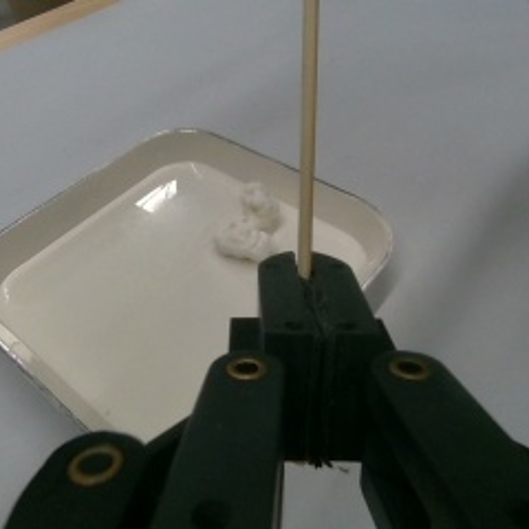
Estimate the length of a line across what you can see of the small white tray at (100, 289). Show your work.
True size: about 14.9 cm
Edge pixels: (34, 380), (260, 154)
Size in the image = sqrt((260 - 34)^2 + (380 - 154)^2) = 320 px
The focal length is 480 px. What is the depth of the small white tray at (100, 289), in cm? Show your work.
Distance from the camera = focal length * true size / size in the image = 480 * 14.9 / 320 = 22.4 cm
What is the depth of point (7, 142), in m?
0.303
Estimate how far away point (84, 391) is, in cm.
18.2
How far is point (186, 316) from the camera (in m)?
0.203
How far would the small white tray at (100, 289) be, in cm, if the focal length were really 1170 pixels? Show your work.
Distance from the camera = focal length * true size / size in the image = 1170 * 14.9 / 320 = 54.5 cm
